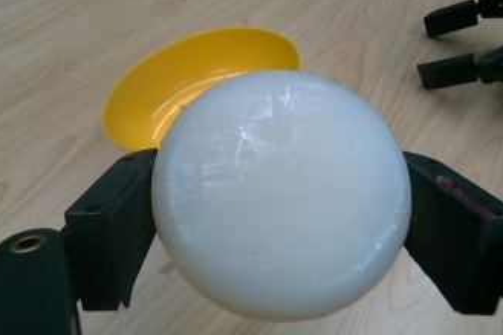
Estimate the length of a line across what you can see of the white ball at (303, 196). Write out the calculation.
Actual size ≈ 6.3 cm
Edge pixels: (152, 196), (410, 196)
Size in pixels = 410 − 152 = 258 px
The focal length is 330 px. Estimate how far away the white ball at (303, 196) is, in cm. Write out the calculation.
Distance = focal length × actual size ÷ size in pixels = 330 × 6.3 ÷ 258 = 8.1 cm
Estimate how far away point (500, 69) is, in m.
0.230
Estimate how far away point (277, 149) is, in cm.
8.0
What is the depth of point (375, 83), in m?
0.280
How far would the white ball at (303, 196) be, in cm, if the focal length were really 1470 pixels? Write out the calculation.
Distance = focal length × actual size ÷ size in pixels = 1470 × 6.3 ÷ 258 = 35.9 cm
